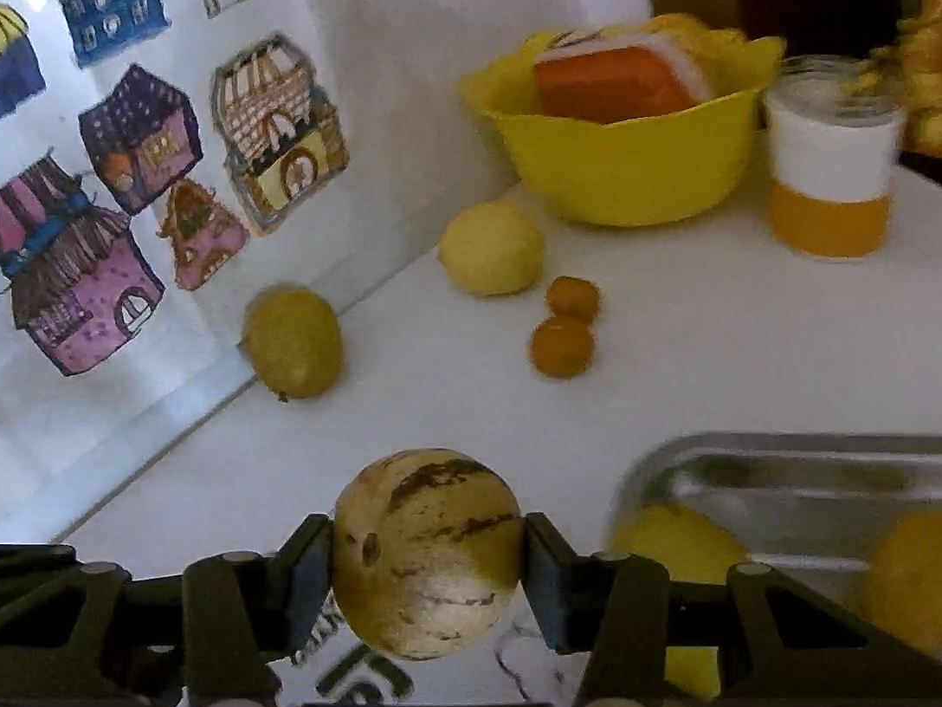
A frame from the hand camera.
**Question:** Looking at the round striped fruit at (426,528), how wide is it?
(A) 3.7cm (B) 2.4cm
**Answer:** A

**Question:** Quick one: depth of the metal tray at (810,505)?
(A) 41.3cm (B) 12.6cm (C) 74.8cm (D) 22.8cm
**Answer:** D

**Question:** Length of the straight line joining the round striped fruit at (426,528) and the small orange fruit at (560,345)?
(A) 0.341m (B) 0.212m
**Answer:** B

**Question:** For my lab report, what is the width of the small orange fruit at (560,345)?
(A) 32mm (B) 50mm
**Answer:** A

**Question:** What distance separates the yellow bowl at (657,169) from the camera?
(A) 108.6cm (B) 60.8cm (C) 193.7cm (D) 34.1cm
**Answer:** D

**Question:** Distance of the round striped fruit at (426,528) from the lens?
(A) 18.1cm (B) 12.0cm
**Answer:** B

